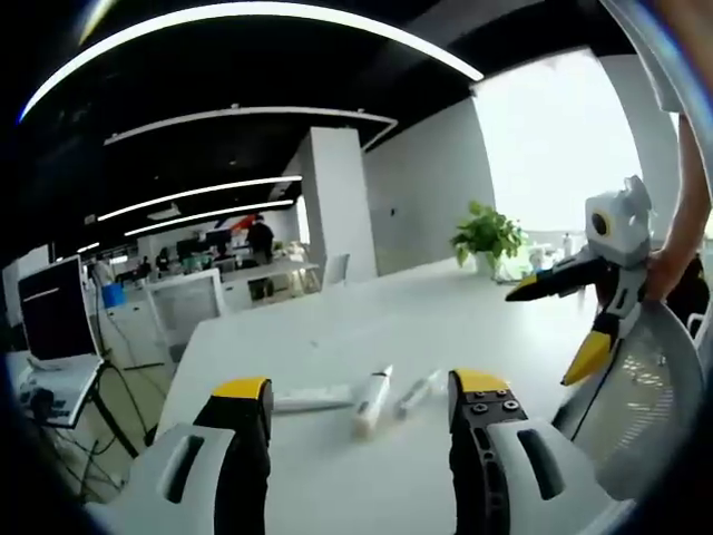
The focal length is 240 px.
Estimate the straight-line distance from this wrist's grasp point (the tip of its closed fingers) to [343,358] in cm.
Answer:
45.4

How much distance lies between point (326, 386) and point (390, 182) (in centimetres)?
364.5

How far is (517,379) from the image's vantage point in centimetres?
32.9

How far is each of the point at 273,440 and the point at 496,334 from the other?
542 millimetres

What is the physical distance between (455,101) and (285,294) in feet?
14.129

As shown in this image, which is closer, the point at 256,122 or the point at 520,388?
the point at 520,388

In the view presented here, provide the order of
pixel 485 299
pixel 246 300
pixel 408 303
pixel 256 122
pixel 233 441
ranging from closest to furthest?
pixel 233 441
pixel 485 299
pixel 408 303
pixel 246 300
pixel 256 122

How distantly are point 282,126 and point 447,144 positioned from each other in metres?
2.274

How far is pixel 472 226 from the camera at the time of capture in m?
1.061

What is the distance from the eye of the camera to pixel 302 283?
14.193 ft

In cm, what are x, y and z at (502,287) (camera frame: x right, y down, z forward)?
(58.9, 8.2, 85.5)

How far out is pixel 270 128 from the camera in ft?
9.136

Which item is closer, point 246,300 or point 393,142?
point 246,300

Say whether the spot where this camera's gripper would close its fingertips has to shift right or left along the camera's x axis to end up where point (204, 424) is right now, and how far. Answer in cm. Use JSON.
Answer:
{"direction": "left", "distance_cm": 5.1}

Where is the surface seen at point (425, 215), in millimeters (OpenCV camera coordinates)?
(890, -719, 3167)

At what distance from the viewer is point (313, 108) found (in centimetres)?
249.5

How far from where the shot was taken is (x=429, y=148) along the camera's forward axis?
2.860 m

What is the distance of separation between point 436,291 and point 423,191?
2.480m

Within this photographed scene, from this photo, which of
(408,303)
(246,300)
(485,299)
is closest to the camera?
(485,299)

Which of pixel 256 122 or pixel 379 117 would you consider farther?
pixel 379 117

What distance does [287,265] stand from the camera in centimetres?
303.1

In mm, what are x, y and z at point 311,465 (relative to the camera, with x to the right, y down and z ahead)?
(-68, 273, 236)

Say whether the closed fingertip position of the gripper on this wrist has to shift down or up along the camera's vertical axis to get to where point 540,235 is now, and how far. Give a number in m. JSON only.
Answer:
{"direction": "up", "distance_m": 0.360}

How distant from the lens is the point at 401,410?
1.033ft

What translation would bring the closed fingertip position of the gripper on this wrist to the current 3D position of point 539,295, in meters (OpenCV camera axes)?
(0.213, -0.017, 0.095)

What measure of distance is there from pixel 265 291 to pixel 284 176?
8.415 ft

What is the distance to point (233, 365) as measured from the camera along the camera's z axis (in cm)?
53.8
